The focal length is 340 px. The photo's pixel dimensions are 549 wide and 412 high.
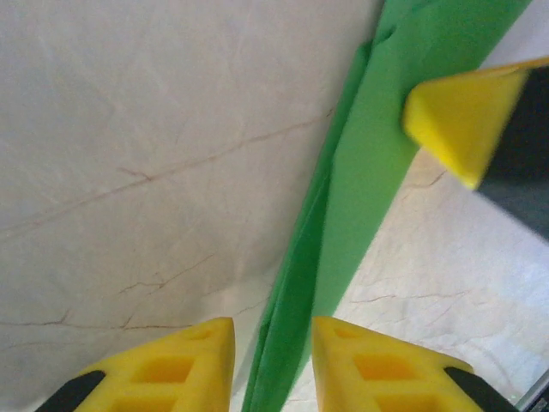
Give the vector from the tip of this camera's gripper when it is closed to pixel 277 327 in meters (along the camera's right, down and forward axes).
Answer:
(0.002, 0.006, 0.023)

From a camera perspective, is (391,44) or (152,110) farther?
(391,44)

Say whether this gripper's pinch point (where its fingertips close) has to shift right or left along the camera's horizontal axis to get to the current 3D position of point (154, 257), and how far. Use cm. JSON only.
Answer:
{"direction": "left", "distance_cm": 3.1}

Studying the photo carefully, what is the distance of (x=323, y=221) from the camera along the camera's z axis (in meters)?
0.115

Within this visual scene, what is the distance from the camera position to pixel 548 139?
8.9 centimetres

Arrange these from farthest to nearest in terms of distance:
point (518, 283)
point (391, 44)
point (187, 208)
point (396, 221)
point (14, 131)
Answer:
point (518, 283)
point (396, 221)
point (391, 44)
point (187, 208)
point (14, 131)

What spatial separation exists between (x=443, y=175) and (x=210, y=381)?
5.42 inches

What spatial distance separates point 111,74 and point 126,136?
0.013 m

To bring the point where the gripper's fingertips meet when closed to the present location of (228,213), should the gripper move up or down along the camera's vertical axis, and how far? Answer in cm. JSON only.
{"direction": "up", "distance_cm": 3.3}

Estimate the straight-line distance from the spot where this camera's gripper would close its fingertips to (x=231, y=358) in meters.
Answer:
0.013

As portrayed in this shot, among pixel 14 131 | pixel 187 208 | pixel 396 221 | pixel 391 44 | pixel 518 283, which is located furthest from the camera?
pixel 518 283

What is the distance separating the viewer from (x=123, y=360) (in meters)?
0.067

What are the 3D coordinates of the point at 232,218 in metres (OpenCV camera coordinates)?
(-0.011, 0.003, 0.098)

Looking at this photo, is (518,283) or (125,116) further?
(518,283)

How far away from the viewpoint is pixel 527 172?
0.306ft

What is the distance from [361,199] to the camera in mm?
123

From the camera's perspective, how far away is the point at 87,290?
0.081 meters

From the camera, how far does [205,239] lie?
0.095m

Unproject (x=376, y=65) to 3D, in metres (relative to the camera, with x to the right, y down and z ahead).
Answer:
(0.035, -0.046, 0.110)

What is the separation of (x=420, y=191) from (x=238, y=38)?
0.102m

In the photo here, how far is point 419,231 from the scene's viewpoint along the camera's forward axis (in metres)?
0.153

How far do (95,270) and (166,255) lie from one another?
1.7 centimetres

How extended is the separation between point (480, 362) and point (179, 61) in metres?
0.273

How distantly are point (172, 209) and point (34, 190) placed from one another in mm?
30

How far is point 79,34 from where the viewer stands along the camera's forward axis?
0.068m

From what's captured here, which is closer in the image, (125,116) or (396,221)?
(125,116)

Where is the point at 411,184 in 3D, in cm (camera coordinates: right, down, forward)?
(6.0, -0.9, 14.2)
